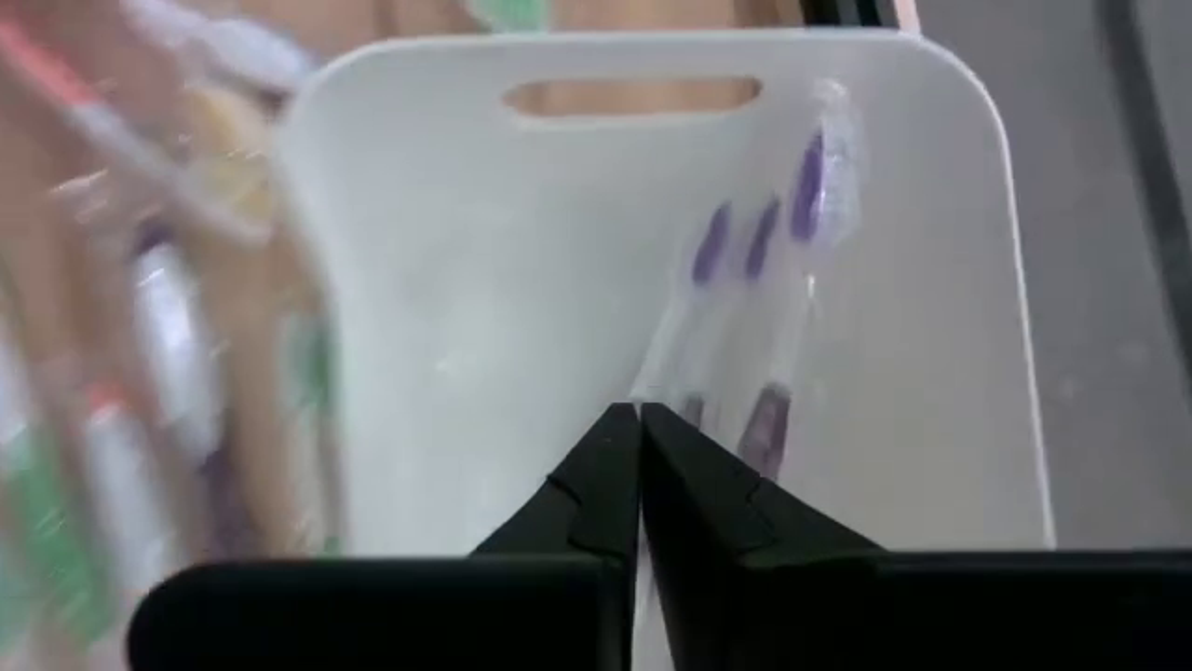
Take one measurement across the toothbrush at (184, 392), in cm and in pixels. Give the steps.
True size ≈ 1.7 cm
Endpoints: (160, 399), (221, 383)
Size in pixels = √((221 − 160)² + (399 − 383)²) = 63 px
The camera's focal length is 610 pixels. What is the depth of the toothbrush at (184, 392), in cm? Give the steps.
Distance from the camera = focal length × true size ÷ size in pixels = 610 × 1.7 ÷ 63 = 16.5 cm
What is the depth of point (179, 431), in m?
0.167
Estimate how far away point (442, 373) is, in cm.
17.5
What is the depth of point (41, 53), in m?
0.172
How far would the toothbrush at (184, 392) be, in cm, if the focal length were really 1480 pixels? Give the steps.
Distance from the camera = focal length × true size ÷ size in pixels = 1480 × 1.7 ÷ 63 = 39.9 cm
